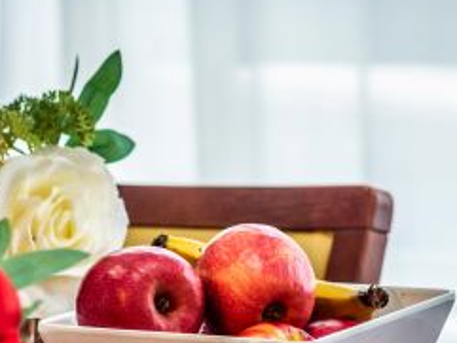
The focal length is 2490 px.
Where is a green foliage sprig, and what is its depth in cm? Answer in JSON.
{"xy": [55, 120], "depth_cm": 149.5}
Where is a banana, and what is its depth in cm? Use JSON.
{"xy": [323, 288], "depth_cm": 147.6}
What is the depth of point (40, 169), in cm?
144.0
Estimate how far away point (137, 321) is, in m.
1.384
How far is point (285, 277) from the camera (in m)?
1.403
